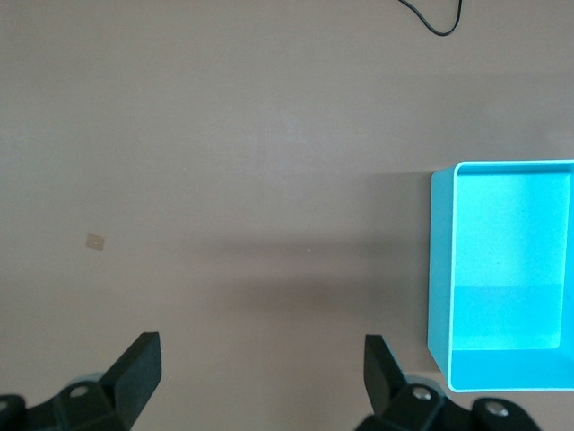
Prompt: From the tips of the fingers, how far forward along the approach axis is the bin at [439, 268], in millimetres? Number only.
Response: 349

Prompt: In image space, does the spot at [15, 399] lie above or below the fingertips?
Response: below

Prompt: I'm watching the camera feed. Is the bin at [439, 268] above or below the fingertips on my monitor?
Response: above

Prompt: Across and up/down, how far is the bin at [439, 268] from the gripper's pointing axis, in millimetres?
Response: right: 239 and down: 59

